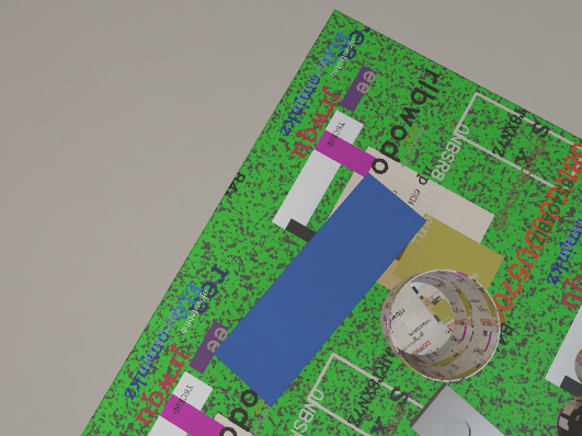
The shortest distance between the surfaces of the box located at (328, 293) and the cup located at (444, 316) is 0.017 m.
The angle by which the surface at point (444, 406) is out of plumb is 90°.
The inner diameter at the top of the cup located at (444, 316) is 0.097 m.
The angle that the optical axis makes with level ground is 84°.
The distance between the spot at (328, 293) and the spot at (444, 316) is 0.139 m.
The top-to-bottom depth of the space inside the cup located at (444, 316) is 0.141 m.
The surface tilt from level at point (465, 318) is 84°.
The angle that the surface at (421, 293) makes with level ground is 0°.
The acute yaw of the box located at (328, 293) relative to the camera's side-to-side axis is 49°.
